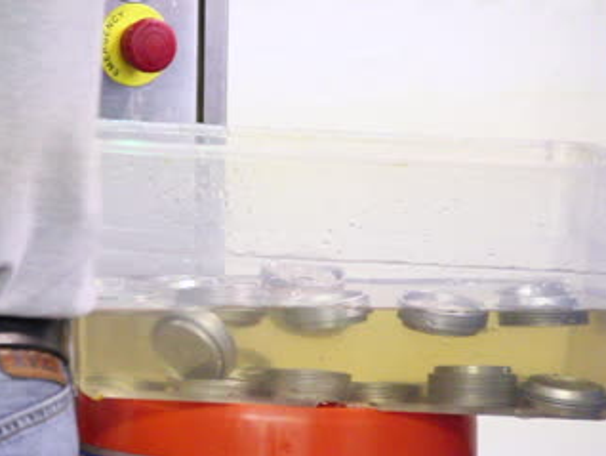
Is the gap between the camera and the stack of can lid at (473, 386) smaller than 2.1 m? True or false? True
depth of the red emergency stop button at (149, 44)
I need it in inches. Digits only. 57.5
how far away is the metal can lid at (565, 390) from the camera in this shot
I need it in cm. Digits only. 133.6
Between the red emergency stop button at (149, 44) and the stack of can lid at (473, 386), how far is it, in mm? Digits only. 393
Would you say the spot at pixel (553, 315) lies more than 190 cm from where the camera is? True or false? False
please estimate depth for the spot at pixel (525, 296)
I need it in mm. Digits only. 1371
